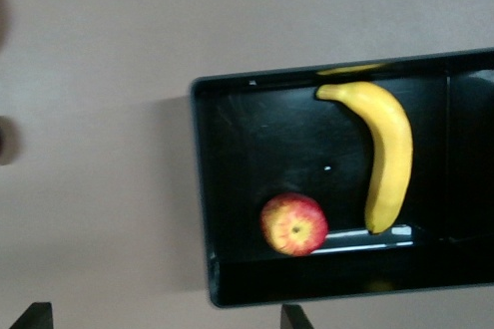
Scanning the image from left to right, is the banana passed before the apple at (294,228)?
no
Copying the photo's arrangement of the banana and the apple onto a shelf, which side would the apple occupy, left or right?
left
If someone viewed this photo upside down, would the apple look lower than the banana to them?
no
If you swept your eyes up from the bottom edge of the picture, which of the apple or the banana would you come to first?
the apple
